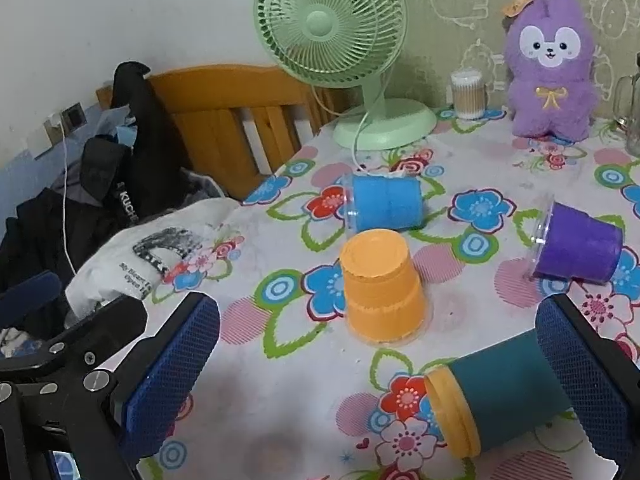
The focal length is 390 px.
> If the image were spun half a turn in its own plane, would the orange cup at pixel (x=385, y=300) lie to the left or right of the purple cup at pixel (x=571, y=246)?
right
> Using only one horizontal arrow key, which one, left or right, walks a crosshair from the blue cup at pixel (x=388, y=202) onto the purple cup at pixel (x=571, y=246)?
right
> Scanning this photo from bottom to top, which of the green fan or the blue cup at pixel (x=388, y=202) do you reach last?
the green fan
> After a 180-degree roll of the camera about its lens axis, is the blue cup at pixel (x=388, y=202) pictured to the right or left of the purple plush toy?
right
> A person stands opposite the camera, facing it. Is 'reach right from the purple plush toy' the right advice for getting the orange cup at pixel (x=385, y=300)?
yes
